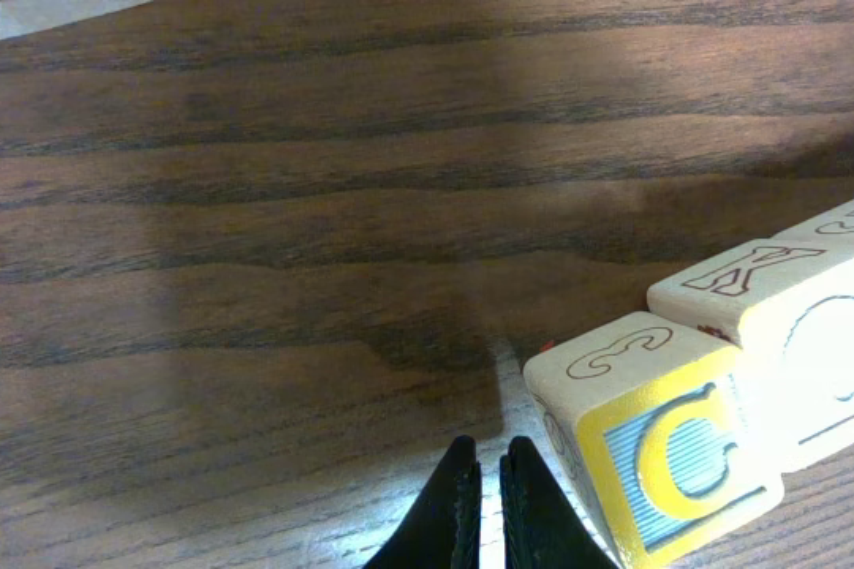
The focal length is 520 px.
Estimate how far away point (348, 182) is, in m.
0.094
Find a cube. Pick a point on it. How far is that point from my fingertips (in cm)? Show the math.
Where the fingertips would meet: pixel (480, 466), depth ~ 9.5 cm
Cube: pixel (796, 299), depth ~ 8.0 cm
Ahead = object depth - fingertip depth = 8.0 - 9.5 = -1.5 cm
Right of the fingertips ~ 5.0 cm
Down from the fingertips ~ -3.1 cm
Distance = sqrt(ahead**2 + right**2 + down**2) = sqrt((-1.5)**2 + 5.0**2 + (-3.1)**2) = 6.1 cm
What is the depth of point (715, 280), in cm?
9.5
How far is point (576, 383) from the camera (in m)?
0.086
